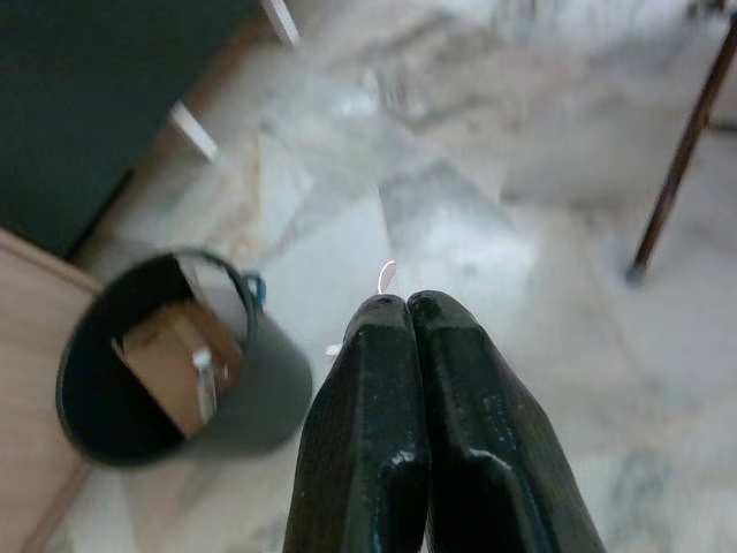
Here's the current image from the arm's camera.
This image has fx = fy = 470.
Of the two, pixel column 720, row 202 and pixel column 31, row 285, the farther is pixel column 720, row 202.
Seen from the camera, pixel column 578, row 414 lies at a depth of 668 mm.
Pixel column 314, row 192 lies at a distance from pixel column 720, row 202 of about 735 mm.
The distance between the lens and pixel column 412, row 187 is 926 mm.
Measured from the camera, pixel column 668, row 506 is 595 mm away.
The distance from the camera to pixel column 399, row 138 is 986 mm.
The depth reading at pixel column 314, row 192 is 988 mm.
